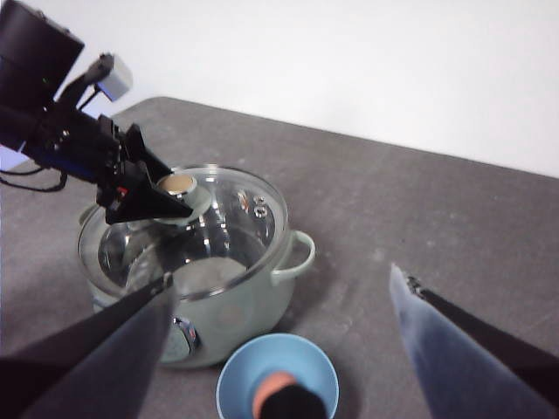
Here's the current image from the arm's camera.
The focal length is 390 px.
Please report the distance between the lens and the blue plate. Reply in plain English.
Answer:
From the viewpoint of this photo, the blue plate is 0.418 m away.
